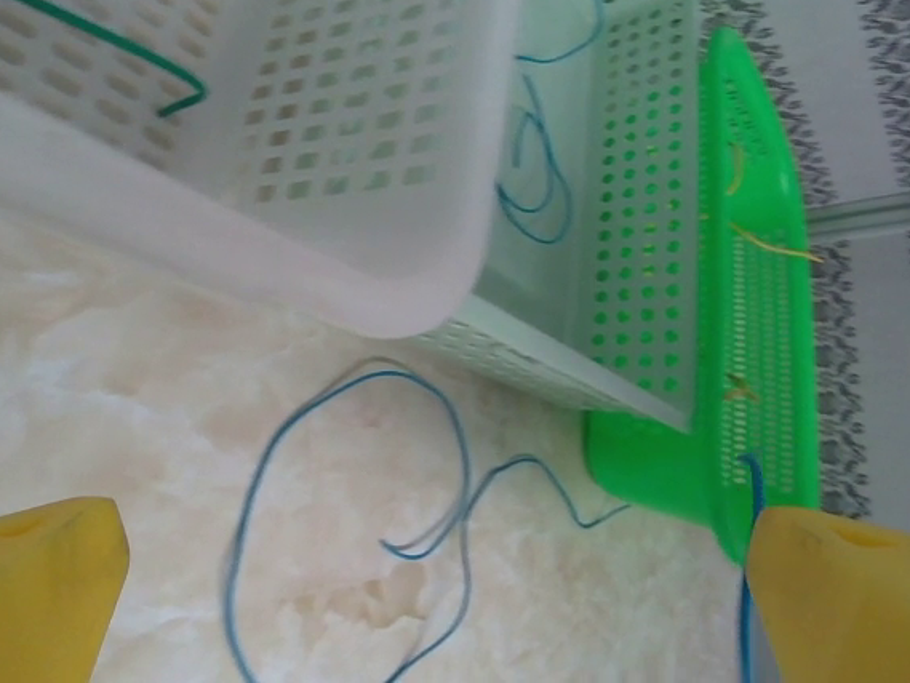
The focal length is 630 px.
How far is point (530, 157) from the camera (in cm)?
39.8
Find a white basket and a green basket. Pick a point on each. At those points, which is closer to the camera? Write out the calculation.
White basket: at (349, 39), depth ≈ 20.9 cm
Green basket: at (754, 371), depth ≈ 56.3 cm
Comparison: 20.9 < 56.3
Answer: white basket
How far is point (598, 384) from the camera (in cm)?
26.3
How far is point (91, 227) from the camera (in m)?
0.095
